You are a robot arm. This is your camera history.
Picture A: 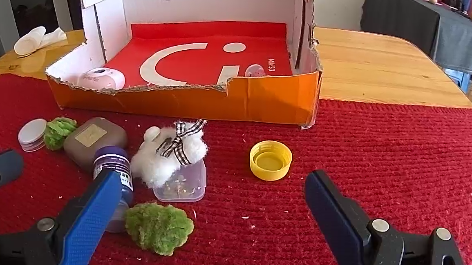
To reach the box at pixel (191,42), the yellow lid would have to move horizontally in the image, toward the left.
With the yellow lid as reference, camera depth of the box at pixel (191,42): farther.
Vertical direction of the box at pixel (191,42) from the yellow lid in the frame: up
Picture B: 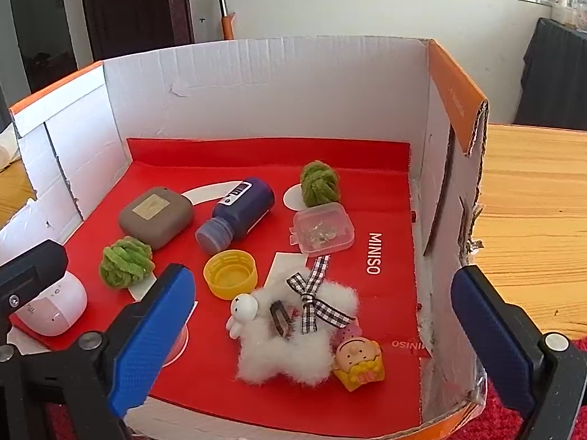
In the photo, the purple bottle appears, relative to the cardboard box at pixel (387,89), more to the left.
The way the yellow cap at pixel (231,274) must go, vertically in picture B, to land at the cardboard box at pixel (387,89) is up.
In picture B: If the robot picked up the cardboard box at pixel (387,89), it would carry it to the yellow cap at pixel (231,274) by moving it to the left in the frame.
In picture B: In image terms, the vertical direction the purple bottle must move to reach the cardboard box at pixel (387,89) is up.
